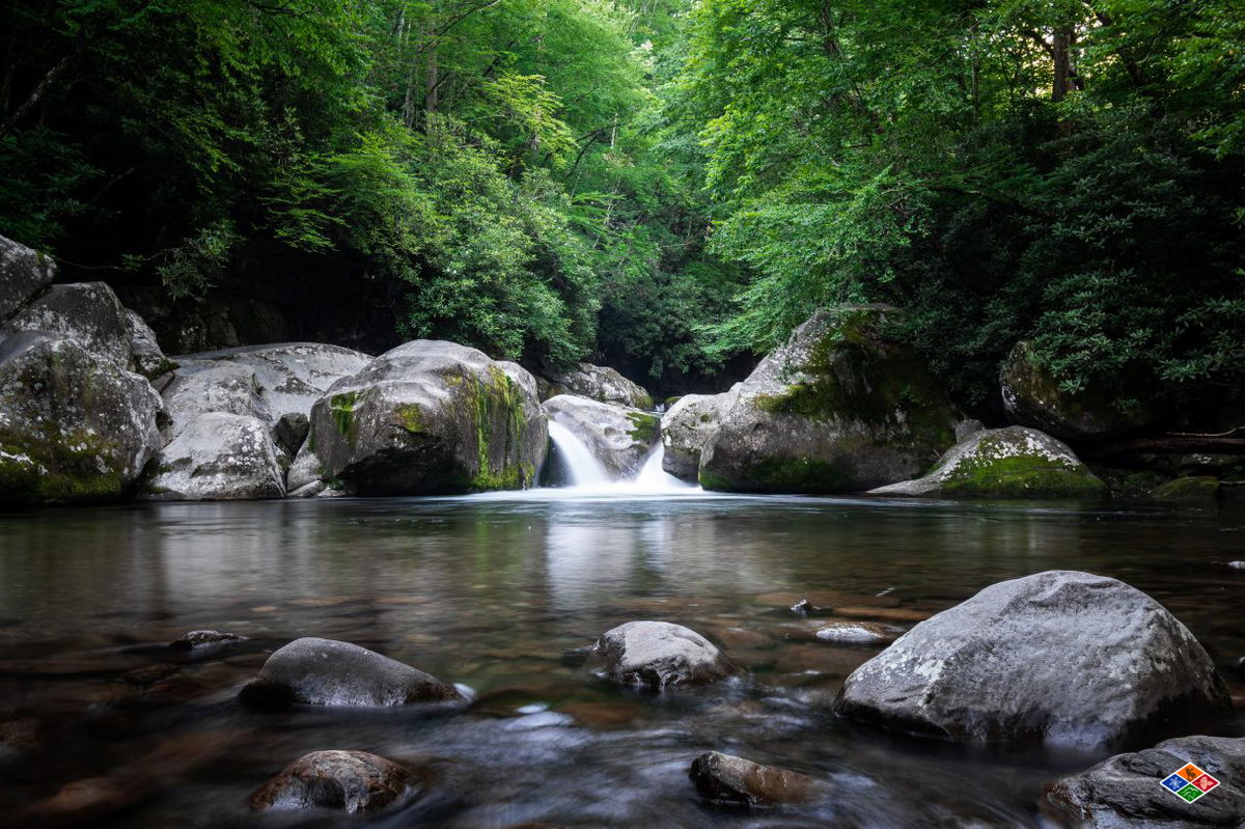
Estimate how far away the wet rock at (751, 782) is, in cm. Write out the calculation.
Edges: (689, 767), (808, 797)
Real size ≈ 28.5 cm
Size in pixels = √((808 − 689)² + (797 − 767)²) = 123 px
Focal length ≈ 720 px
Depth = focal length × real size / size in pixels = 720 × 28.5 / 123 = 166.8 cm
